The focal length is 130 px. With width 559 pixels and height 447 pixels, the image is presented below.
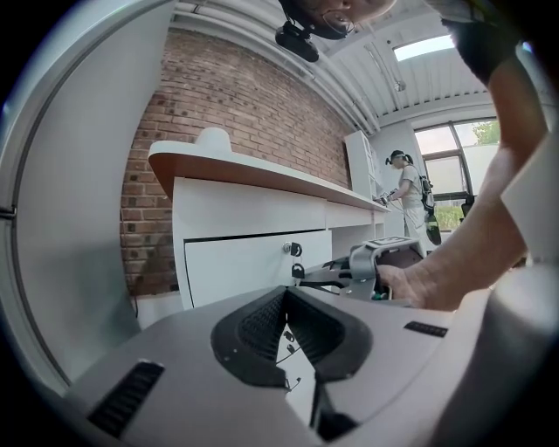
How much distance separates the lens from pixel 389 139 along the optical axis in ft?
6.49

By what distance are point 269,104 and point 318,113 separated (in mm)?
813

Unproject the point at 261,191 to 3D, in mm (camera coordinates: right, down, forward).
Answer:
(-31, -51, 213)

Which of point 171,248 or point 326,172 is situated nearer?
point 171,248

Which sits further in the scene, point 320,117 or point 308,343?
point 320,117

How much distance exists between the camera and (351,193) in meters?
0.30

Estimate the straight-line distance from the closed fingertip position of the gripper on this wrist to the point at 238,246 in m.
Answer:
0.11

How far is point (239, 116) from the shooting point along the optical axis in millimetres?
725

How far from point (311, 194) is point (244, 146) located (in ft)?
2.29

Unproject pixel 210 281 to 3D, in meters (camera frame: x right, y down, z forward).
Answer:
(-0.096, 0.082, 0.162)

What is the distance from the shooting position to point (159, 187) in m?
0.48

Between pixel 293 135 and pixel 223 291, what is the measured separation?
4.054 feet

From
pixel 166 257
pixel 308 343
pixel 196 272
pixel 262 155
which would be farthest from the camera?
pixel 262 155

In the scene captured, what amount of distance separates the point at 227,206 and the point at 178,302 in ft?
2.09

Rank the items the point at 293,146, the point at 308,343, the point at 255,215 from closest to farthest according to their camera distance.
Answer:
1. the point at 308,343
2. the point at 255,215
3. the point at 293,146

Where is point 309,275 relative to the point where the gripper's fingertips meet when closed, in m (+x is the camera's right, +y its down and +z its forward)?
(0.037, 0.028, 0.082)

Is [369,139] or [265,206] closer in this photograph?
[265,206]

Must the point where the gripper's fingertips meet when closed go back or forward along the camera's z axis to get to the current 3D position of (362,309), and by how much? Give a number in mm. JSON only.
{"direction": "back", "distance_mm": 53}

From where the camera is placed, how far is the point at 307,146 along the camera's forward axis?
3.752 feet

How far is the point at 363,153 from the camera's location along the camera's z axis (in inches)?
55.80

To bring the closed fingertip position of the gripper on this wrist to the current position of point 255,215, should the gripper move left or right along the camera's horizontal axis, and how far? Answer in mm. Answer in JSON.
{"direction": "left", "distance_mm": 47}

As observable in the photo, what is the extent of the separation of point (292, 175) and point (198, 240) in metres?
0.15

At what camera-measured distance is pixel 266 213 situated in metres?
0.22

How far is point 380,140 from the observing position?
2.12m

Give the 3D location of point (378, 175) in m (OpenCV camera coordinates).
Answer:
(1.644, -0.794, 1.835)

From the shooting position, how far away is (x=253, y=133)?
79.3cm

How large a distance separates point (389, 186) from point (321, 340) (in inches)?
118.37
